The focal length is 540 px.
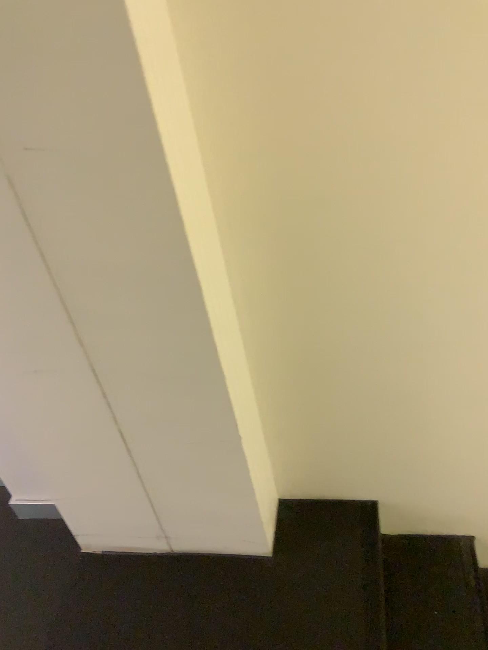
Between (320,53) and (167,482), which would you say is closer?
(320,53)

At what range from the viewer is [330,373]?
1327 millimetres

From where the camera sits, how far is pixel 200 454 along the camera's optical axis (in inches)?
50.8

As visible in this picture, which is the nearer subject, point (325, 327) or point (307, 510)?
point (325, 327)

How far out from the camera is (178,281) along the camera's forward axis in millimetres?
1004

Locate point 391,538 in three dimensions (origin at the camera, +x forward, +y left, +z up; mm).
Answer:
(1646, -444, -653)

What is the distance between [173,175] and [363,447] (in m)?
0.93

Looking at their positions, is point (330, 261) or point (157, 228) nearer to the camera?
point (157, 228)

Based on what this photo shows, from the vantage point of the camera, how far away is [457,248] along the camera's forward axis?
1.09 m

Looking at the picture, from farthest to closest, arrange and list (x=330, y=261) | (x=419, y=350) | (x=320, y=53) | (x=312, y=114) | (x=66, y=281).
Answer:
(x=419, y=350)
(x=330, y=261)
(x=66, y=281)
(x=312, y=114)
(x=320, y=53)

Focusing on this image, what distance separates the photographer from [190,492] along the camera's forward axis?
1383mm

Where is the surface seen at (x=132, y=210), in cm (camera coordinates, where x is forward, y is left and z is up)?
(93, 19, 19)

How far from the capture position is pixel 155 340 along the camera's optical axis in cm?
110

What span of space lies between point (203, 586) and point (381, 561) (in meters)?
0.53

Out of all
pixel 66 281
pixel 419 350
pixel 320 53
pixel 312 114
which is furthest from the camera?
pixel 419 350

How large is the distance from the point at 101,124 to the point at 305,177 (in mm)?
396

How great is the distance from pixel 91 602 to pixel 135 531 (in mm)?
212

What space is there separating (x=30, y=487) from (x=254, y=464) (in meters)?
0.75

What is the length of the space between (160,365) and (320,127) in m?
0.57

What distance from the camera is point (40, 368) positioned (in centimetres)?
119

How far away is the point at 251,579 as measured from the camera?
4.76ft

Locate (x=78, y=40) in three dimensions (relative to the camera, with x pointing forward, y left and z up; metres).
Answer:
(0.78, 0.24, 0.40)

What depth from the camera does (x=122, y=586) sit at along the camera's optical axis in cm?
150
